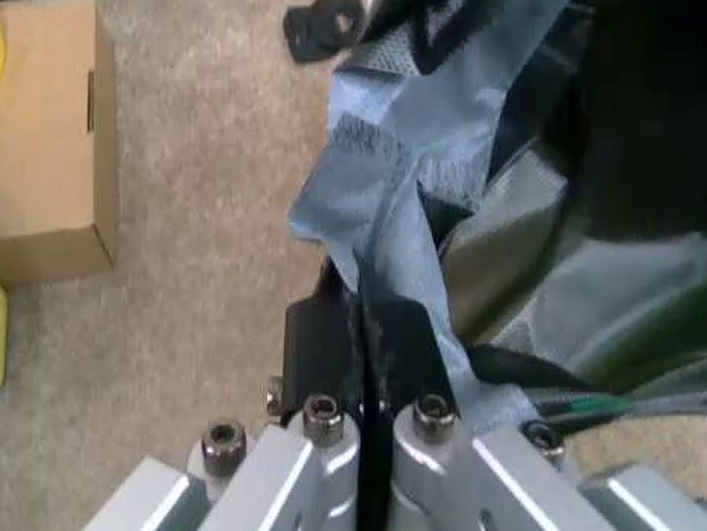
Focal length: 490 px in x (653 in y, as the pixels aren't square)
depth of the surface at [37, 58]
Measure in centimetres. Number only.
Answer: 38.7
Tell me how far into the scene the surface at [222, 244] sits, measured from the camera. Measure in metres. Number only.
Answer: 0.413
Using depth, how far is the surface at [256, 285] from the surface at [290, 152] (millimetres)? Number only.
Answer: 109
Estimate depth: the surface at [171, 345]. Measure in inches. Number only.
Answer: 14.8
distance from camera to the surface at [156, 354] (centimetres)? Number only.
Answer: 37.1
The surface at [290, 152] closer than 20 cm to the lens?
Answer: no
